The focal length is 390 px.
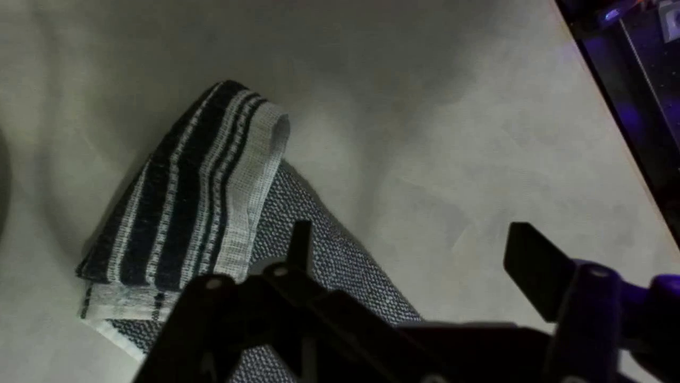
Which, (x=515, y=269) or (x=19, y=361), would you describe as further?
(x=19, y=361)

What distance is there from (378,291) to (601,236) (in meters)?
0.249

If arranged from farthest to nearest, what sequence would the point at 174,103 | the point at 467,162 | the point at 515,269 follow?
the point at 467,162 → the point at 174,103 → the point at 515,269

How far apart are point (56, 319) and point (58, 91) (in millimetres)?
138

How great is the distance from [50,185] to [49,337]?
0.092 meters

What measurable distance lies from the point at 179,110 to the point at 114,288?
0.118 m

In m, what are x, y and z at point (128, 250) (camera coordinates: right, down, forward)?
(-0.121, 0.033, 0.222)

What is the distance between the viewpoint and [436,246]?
0.327 metres

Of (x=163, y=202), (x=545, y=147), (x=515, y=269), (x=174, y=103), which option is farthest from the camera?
(x=545, y=147)

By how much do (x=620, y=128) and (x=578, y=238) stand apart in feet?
0.468

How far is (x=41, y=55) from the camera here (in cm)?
23.3

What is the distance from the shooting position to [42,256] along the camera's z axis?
234 millimetres

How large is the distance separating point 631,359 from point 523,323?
13.8 cm

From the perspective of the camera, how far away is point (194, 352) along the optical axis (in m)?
0.084

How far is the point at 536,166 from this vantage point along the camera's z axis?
0.361 m

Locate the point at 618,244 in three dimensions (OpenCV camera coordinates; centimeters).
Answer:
(28.4, 5.2, 39.9)

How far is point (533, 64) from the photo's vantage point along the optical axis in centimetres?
35.6

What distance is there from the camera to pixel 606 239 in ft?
1.290

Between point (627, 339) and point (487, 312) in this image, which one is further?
point (487, 312)

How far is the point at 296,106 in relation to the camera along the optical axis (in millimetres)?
284

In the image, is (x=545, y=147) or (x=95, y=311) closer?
(x=95, y=311)

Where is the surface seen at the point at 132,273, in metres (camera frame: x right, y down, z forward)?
(-0.119, 0.046, 0.224)

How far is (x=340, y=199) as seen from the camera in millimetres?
297
